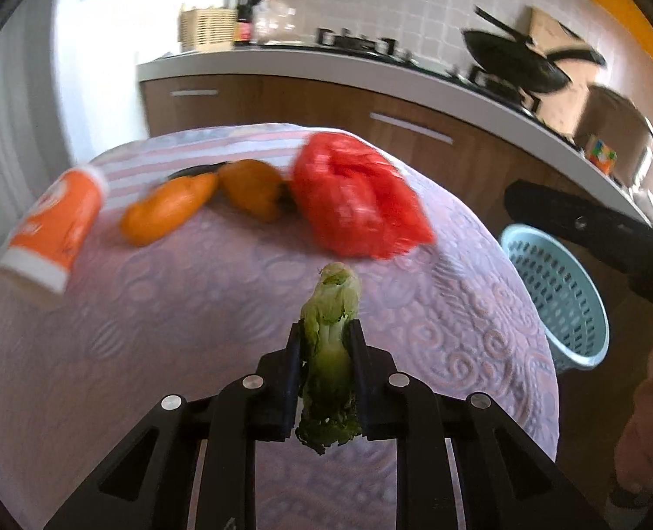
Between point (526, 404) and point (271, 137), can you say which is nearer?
point (526, 404)

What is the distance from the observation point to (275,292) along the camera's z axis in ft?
0.55

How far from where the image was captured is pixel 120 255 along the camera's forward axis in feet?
0.52

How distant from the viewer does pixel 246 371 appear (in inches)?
5.13

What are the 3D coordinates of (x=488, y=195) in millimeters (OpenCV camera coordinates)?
(307, -132, 427)

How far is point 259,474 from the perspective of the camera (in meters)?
0.10

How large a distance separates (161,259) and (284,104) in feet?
1.35

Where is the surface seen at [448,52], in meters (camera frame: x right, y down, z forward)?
(0.420, -0.741, 0.630)

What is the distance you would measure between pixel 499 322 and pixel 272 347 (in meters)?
0.17

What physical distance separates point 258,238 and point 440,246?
149mm

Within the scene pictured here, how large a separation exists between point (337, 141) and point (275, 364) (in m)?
0.15

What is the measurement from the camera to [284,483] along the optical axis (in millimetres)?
94

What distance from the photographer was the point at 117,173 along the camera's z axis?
217 millimetres

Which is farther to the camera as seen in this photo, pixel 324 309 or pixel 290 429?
pixel 324 309

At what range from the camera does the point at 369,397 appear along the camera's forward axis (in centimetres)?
7.2

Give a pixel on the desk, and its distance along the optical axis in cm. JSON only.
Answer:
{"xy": [162, 325], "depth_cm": 13.5}

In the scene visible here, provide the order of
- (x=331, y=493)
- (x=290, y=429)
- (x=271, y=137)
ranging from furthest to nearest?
(x=271, y=137) > (x=331, y=493) > (x=290, y=429)

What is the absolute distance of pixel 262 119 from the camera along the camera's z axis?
1.567 ft
